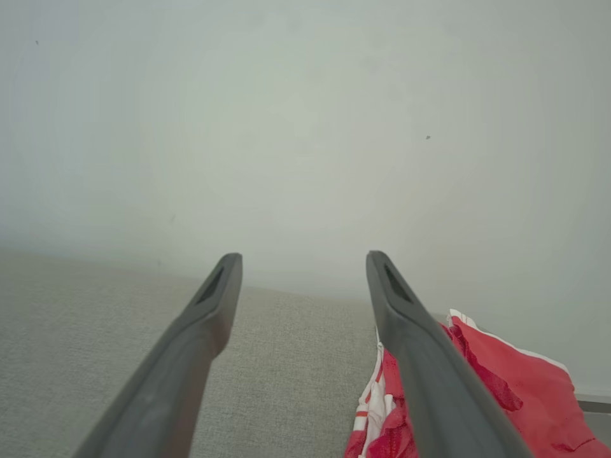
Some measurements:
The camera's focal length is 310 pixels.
Of point column 254, row 295 and point column 456, row 178, the one nearer the lens is point column 254, row 295.
The depth of point column 418, row 210 is fifty centimetres.
Point column 90, row 201 has a depth from the camera of fifty-three centimetres.
Point column 447, row 273 lies at roughly fifty-four centimetres from the camera.
